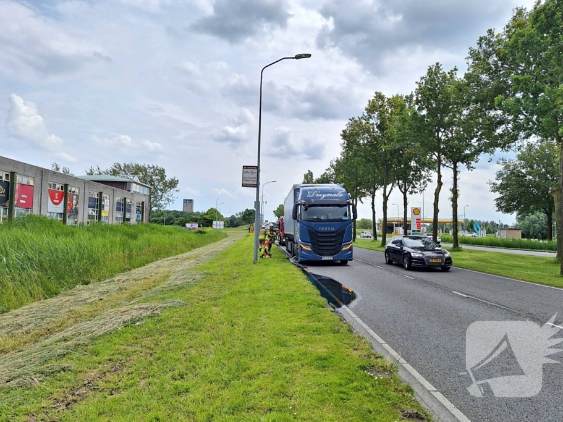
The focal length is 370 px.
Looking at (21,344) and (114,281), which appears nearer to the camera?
(21,344)

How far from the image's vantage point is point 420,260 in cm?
1682

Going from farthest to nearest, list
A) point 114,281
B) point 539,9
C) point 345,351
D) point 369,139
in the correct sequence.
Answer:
1. point 369,139
2. point 539,9
3. point 114,281
4. point 345,351

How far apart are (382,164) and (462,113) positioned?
1339 centimetres

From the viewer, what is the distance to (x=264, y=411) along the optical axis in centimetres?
361

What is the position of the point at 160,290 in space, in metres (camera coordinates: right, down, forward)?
(-3.41, 2.26, 10.64)

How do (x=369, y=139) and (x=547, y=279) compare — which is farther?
(x=369, y=139)

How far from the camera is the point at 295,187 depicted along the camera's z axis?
21.4 m

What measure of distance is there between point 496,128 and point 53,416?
2426 centimetres

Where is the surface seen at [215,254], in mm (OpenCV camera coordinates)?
(-4257, 2865, 24371)

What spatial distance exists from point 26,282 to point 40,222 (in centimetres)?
1093

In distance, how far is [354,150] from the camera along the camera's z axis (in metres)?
39.9

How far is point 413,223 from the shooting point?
32.3 m

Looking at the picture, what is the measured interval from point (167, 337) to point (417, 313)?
211 inches

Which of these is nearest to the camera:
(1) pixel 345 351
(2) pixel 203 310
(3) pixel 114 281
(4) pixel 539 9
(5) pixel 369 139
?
(1) pixel 345 351

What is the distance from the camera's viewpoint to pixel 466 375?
4.75 meters

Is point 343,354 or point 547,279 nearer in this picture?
point 343,354

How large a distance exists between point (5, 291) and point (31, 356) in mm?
5791

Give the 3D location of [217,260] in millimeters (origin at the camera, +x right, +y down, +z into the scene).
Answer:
(-3458, 2672, 20176)

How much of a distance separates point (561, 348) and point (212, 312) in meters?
6.21

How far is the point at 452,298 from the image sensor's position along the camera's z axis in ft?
33.1

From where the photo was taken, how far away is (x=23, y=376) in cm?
479

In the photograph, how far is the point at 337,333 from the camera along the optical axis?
20.1 ft
